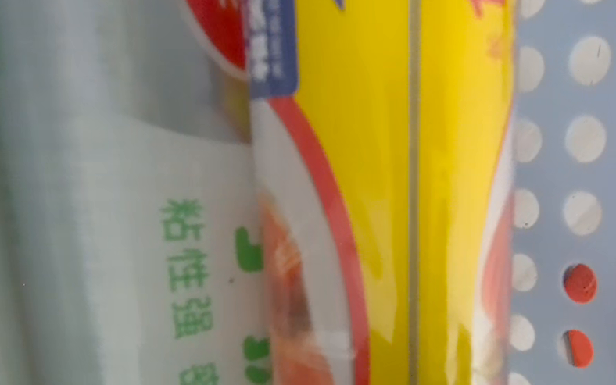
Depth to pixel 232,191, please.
Approx. 0.093 m

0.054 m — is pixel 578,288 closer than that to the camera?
No

